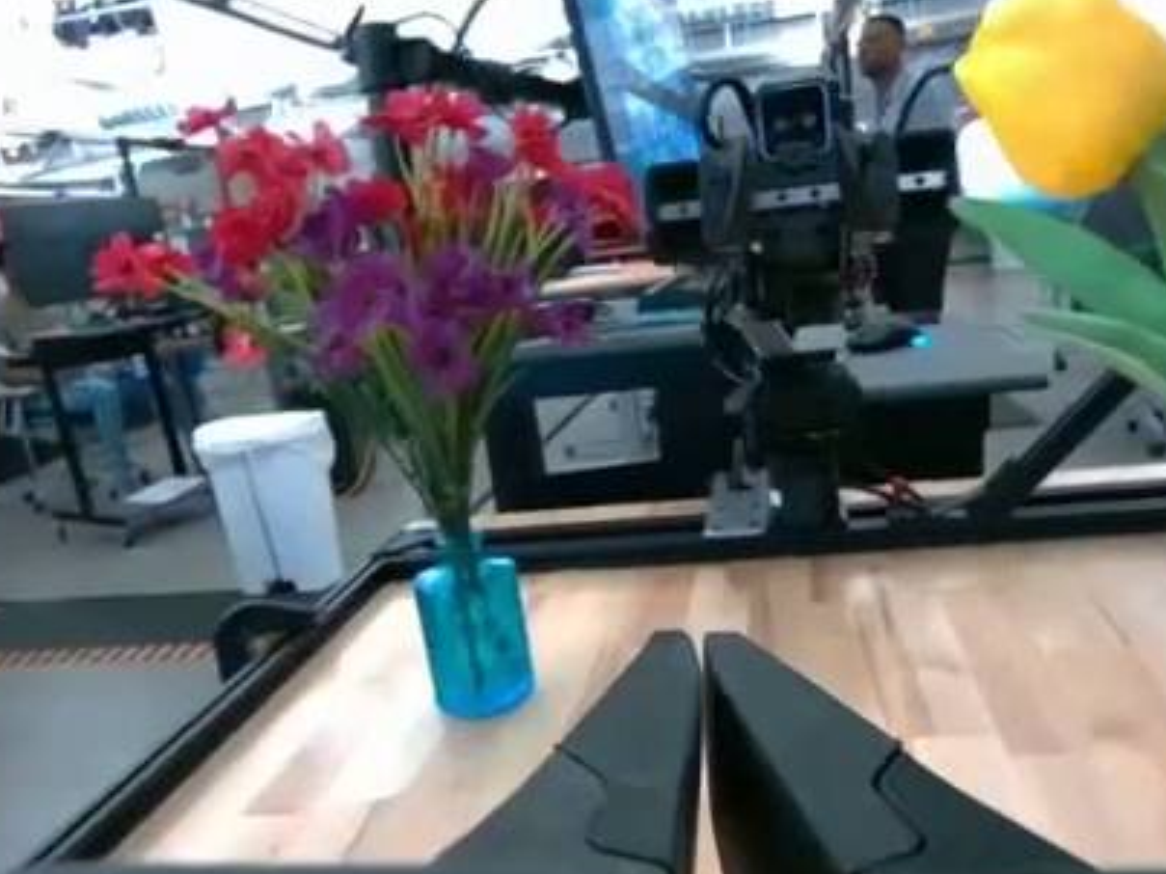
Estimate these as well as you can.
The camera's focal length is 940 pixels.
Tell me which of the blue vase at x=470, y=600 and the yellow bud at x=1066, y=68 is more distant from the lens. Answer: The blue vase, it's more distant.
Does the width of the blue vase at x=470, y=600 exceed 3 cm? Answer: yes
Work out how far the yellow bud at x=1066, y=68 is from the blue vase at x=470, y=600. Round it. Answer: Looks like 43 cm.
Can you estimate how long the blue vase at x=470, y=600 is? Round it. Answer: That's around 11 cm.
